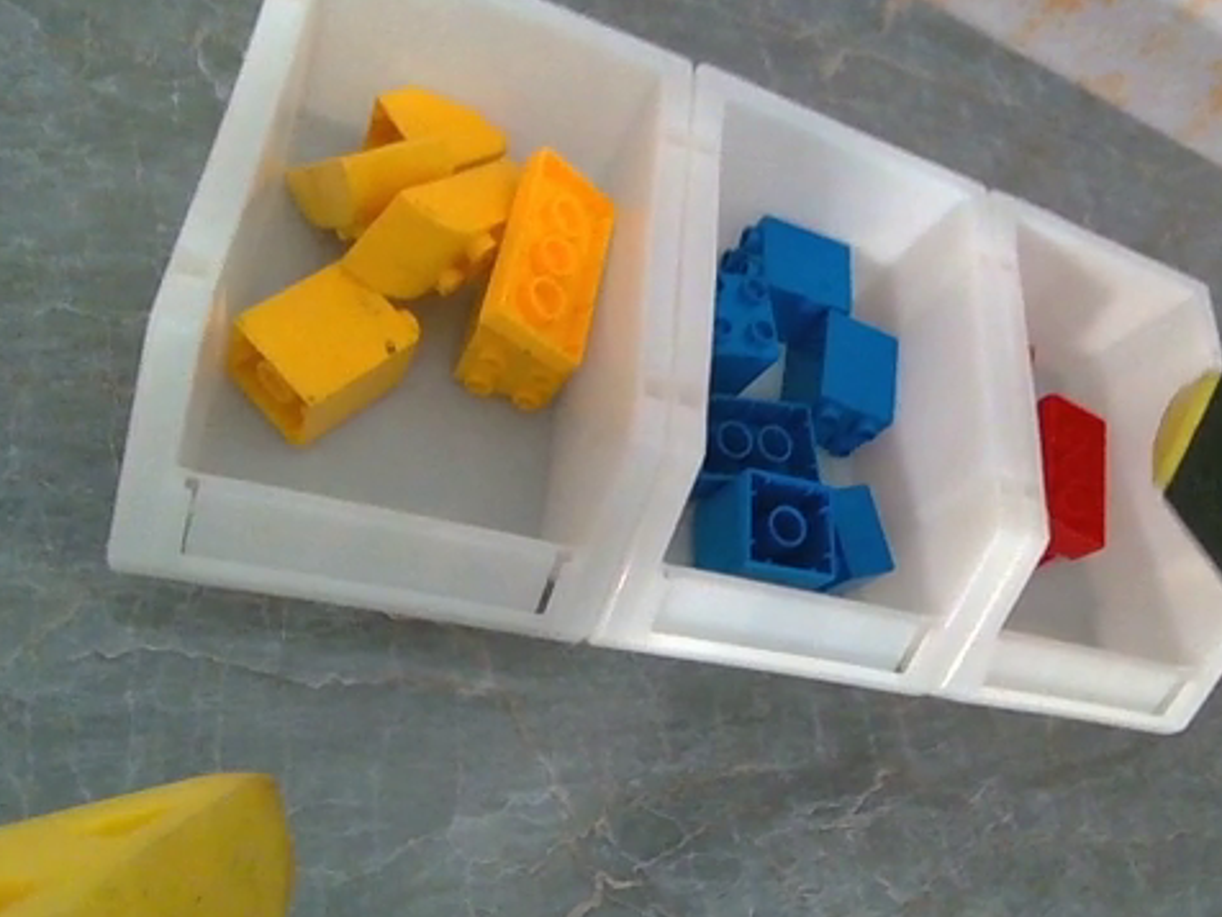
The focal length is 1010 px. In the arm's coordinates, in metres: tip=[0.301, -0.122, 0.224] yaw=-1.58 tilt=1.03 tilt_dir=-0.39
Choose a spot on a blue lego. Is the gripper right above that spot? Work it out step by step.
Blue lego: pixel (843, 360)
Where the gripper would land: (352, 910)
Offset right in the picture ≈ 0.131 m
Offset up in the picture ≈ 0.184 m
Picture right, in the arm's axes = (cos(yaw), sin(yaw)) = (cos(-1.58), sin(-1.58)) = (-0.009, -1.000)
Picture up, in the arm's axes = (-sin(yaw), cos(yaw)) = (1.000, -0.009)
Move = offset right × picture right + offset up × picture up = 0.131 × (-0.009, -1.000) + 0.184 × (1.000, -0.009) = (0.183, -0.133) m
Target = tip + move = (0.301, -0.122) + (0.183, -0.133) = (0.484, -0.255) m
Distance to move = √(0.183² + (-0.133)²) = 0.226 m
Lined up (within 0.02 m)? 0.226 ≥ 0.02, so no
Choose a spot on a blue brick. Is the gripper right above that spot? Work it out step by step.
Blue brick: pixel (861, 535)
Where the gripper would land: (352, 910)
Offset right in the picture ≈ 0.138 m
Offset up in the picture ≈ 0.118 m
Picture right, in the arm's axes = (cos(yaw), sin(yaw)) = (cos(-1.58), sin(-1.58)) = (-0.009, -1.000)
Picture up, in the arm's axes = (-sin(yaw), cos(yaw)) = (1.000, -0.009)
Move = offset right × picture right + offset up × picture up = 0.138 × (-0.009, -1.000) + 0.118 × (1.000, -0.009) = (0.117, -0.139) m
Target = tip + move = (0.301, -0.122) + (0.117, -0.139) = (0.418, -0.261) m
Distance to move = √(0.117² + (-0.139)²) = 0.182 m
Lined up (within 0.02 m)? 0.182 ≥ 0.02, so no
